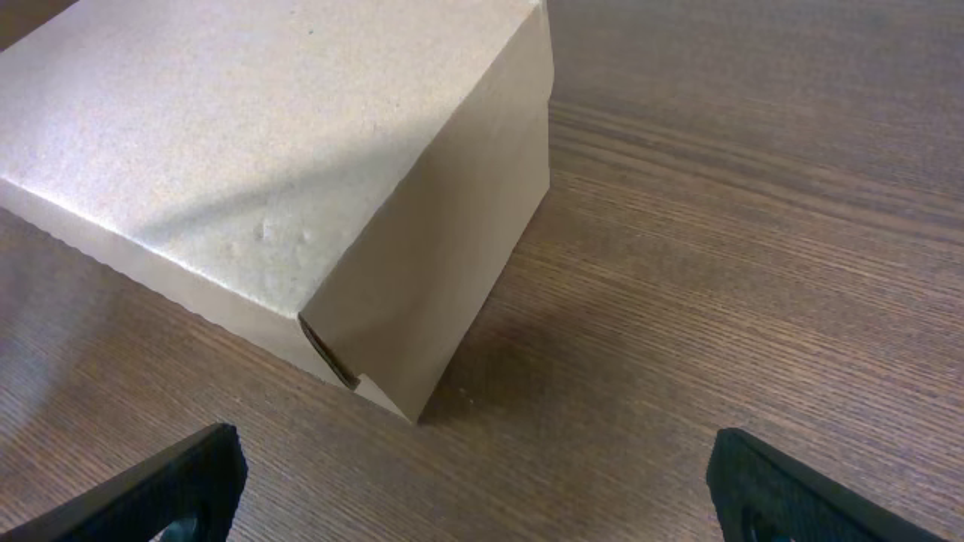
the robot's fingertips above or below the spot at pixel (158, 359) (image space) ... Below.
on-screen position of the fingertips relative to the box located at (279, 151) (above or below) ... Below.
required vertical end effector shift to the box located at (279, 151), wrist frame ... Up: 4.4 centimetres.
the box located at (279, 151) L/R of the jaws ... Left.
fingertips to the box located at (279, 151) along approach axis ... 6.6 centimetres.
